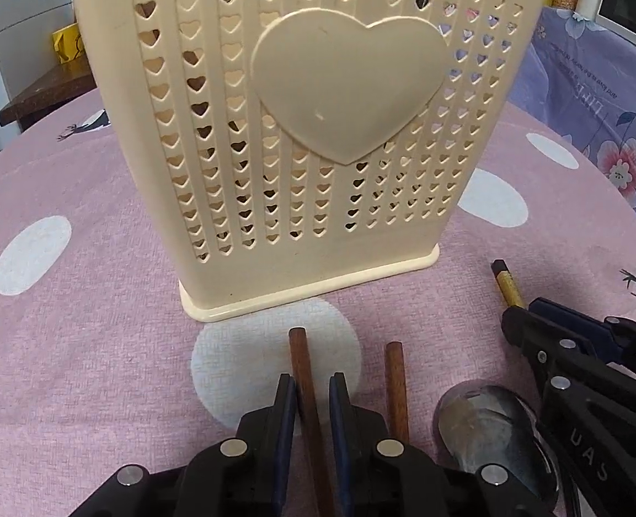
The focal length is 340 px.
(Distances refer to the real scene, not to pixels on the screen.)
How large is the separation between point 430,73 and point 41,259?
22.6cm

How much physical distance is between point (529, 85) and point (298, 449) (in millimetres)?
802

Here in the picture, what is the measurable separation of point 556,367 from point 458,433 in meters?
0.04

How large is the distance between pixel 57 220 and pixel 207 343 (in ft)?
0.52

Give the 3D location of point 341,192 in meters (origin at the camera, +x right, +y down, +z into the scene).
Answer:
(0.008, -0.023, 0.114)

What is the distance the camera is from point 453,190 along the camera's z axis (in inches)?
5.29

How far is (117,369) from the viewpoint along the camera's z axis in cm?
12.3

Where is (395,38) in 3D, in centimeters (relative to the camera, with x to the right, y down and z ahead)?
(2.0, -5.8, 7.4)

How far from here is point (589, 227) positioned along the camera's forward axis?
0.22 m

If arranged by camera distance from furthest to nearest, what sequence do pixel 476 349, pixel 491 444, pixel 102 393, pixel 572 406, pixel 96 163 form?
pixel 96 163
pixel 476 349
pixel 102 393
pixel 491 444
pixel 572 406

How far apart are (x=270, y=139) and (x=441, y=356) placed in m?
0.11

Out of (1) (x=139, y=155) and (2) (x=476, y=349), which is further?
(2) (x=476, y=349)

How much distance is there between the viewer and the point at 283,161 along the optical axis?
97 mm

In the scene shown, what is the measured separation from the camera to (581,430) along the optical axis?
63mm

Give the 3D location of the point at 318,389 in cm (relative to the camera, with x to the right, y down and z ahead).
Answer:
(0.0, 5.1, 12.5)

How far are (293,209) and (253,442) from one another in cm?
7.5

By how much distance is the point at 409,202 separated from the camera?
13.4 cm

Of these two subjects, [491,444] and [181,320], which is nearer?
[491,444]

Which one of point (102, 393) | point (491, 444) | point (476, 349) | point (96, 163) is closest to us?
point (491, 444)

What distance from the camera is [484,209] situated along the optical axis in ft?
0.69

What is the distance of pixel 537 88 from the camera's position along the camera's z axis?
1.899ft

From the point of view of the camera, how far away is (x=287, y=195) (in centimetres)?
10.9

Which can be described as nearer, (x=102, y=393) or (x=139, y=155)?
(x=139, y=155)
